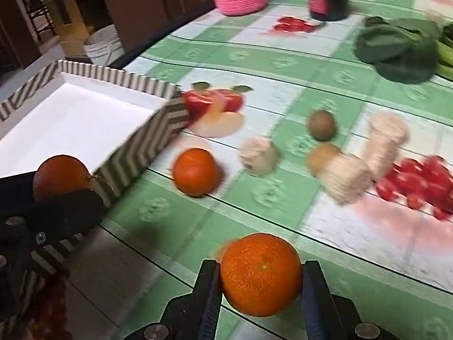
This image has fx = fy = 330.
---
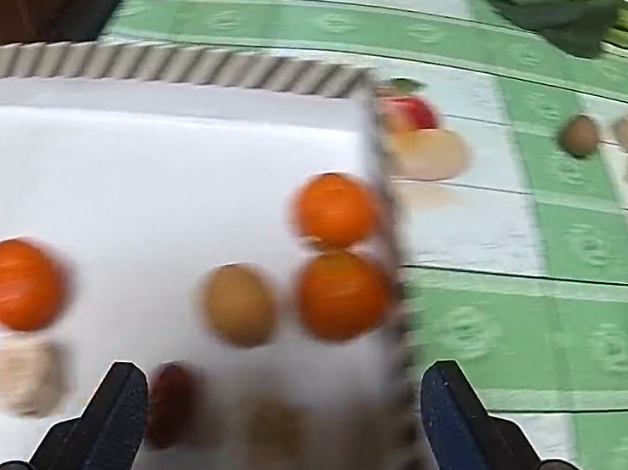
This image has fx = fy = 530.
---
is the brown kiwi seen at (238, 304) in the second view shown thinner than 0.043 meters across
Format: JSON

{"answer": true}

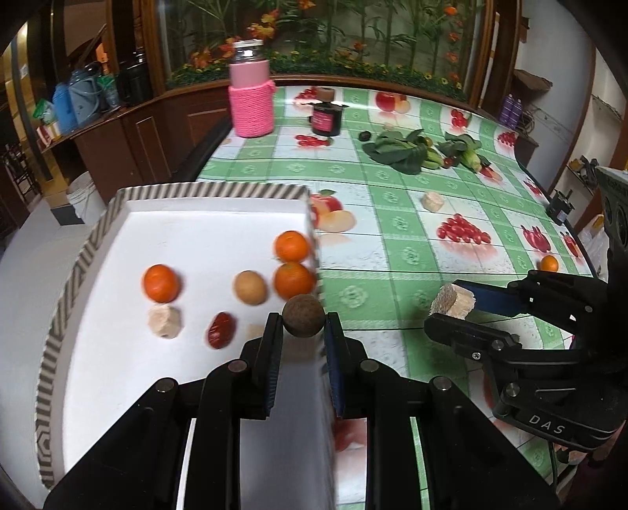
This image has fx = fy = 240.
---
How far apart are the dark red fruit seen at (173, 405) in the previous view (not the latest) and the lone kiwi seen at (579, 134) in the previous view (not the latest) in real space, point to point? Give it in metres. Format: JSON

{"answer_m": 0.23}

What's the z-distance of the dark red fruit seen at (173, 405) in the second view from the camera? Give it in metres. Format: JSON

{"answer_m": 0.15}

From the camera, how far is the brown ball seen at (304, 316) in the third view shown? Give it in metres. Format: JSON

{"answer_m": 0.11}

